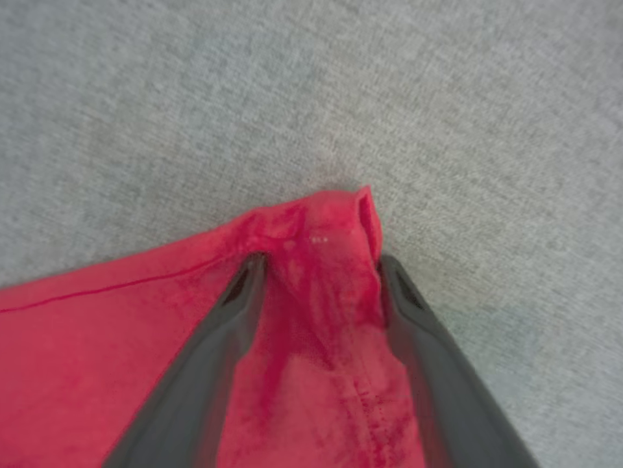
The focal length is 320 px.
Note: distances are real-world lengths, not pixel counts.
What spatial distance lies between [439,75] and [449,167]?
2.8 cm

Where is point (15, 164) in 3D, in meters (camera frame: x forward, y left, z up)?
(0.099, 0.096, 0.023)

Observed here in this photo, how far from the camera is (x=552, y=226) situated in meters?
0.104

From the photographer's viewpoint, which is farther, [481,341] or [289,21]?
[481,341]

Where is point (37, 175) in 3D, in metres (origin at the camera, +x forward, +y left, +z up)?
(0.101, 0.090, 0.019)

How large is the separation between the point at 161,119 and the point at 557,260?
137mm

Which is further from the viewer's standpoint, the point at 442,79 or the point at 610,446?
the point at 610,446

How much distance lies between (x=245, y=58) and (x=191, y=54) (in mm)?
16

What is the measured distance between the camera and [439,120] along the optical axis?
9.7cm

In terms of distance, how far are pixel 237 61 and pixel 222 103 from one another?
0.042ft

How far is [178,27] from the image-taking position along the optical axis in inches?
3.56

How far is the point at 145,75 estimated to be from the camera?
0.308 ft

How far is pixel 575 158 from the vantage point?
0.323ft

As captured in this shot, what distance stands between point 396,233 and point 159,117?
0.084 meters

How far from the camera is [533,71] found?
0.304ft

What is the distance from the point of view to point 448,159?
0.100 m

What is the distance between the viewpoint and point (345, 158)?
0.100 metres

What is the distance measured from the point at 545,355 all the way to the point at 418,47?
0.377 ft

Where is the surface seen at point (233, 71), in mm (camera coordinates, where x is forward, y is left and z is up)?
(94, 23, 48)

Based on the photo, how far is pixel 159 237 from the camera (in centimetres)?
10.7
